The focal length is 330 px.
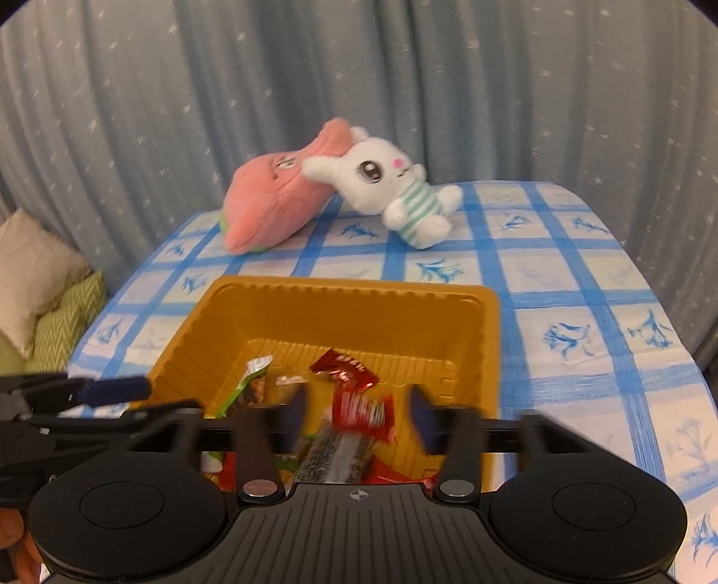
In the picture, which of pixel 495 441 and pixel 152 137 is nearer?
pixel 495 441

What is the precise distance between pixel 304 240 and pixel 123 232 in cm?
67.6

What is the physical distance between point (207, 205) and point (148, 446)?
77.5 centimetres

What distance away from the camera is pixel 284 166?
0.428 meters

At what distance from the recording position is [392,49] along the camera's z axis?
0.444m

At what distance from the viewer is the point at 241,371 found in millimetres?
320

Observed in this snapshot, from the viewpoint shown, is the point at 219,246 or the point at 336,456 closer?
the point at 336,456

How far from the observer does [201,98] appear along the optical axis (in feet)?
1.780

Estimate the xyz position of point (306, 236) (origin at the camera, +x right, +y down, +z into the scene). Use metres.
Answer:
(-0.080, -0.114, 0.505)

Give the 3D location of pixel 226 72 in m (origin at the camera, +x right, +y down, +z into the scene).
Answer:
(-0.259, -0.470, 0.502)

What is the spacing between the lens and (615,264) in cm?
33.6

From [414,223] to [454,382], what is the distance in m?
0.203

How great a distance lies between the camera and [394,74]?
47.7 cm

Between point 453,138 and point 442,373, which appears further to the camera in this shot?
point 453,138

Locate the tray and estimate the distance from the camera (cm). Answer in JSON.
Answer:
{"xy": [341, 288], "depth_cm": 28.1}

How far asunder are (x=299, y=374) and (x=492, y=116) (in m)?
0.522

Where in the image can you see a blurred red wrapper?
[364,413]

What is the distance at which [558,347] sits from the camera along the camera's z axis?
0.274m

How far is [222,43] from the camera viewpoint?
0.457m
